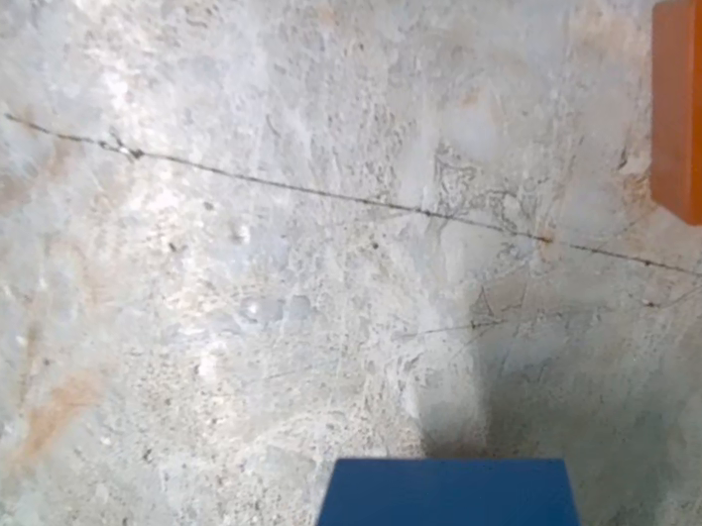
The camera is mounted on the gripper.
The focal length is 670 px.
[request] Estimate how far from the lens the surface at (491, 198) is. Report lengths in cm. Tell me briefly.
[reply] The depth is 12.0 cm.
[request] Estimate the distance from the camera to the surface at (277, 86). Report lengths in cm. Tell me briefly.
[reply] Depth: 11.9 cm.
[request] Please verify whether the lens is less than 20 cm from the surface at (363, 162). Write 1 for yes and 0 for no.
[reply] 1
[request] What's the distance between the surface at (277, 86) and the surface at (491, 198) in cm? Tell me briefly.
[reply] Approximately 4.1 cm.
